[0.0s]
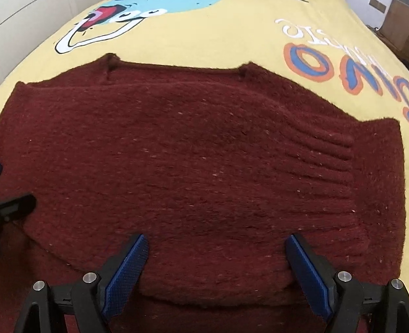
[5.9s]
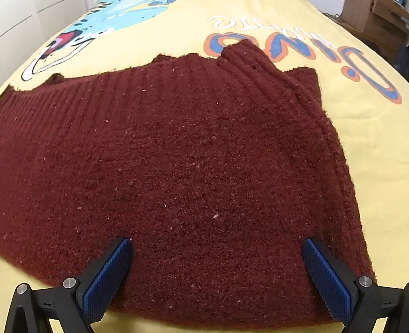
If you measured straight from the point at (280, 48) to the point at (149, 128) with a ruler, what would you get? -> ~23.4 cm
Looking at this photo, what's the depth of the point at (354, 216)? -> ~9.2 cm
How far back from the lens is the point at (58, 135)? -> ~13.8 cm
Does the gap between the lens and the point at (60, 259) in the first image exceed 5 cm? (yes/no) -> Yes
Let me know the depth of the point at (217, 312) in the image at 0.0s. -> ~8.9 cm
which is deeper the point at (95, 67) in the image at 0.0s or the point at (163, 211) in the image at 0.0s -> The point at (95, 67) in the image at 0.0s
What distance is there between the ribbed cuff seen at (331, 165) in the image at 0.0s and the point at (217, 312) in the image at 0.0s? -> ~12.0 cm
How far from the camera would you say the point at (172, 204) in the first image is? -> ~11.5 cm
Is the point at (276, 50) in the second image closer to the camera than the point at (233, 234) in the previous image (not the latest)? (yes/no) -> No
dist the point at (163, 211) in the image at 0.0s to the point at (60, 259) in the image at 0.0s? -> ~8.3 cm
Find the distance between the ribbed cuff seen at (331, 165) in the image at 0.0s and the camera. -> ~12.1 cm
